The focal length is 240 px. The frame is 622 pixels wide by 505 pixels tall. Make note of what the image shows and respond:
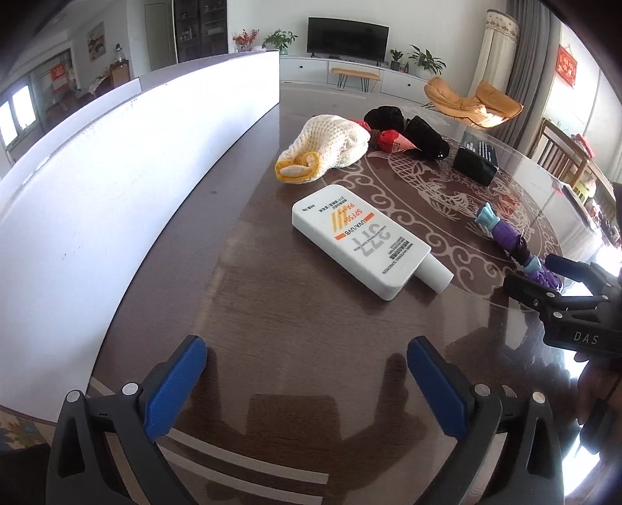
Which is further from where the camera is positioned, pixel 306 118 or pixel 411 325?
pixel 306 118

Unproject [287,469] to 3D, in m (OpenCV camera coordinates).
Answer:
(-0.008, 0.092, 0.082)

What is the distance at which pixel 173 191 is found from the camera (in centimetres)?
16.4

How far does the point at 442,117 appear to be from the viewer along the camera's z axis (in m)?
0.40

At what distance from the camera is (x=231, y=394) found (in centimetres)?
10.3

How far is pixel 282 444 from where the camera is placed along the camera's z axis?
90 millimetres

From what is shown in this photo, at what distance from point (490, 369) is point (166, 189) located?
0.859ft

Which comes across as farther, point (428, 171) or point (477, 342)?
point (428, 171)

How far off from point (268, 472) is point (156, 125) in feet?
0.71

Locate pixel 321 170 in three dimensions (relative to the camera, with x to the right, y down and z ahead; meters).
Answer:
(0.014, -0.079, 0.179)

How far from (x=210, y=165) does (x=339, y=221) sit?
5.83 inches

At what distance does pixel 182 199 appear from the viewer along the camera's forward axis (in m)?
0.18

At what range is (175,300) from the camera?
0.430ft

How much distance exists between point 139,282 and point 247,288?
0.08 meters

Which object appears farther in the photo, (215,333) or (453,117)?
(453,117)

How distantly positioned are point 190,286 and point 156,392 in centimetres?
8.3

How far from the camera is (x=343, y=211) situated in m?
0.15

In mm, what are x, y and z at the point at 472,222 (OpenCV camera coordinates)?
(162, -46, 186)

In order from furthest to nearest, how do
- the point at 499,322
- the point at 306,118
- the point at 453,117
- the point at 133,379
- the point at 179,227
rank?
the point at 453,117 → the point at 306,118 → the point at 179,227 → the point at 499,322 → the point at 133,379

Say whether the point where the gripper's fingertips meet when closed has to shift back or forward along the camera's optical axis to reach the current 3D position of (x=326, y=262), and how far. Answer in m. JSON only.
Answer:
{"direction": "forward", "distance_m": 0.020}

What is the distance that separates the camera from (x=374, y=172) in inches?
8.49

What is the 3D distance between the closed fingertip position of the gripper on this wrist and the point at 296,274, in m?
0.04

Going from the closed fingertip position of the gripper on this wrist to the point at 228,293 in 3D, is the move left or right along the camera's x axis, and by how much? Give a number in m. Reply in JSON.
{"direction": "left", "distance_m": 0.044}

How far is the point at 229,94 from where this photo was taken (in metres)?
0.19

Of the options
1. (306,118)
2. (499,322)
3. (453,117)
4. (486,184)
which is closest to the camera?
(499,322)

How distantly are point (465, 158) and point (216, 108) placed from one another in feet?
0.95

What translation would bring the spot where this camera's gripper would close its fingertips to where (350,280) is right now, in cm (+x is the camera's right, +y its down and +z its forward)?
(2.8, -2.9, 1.3)
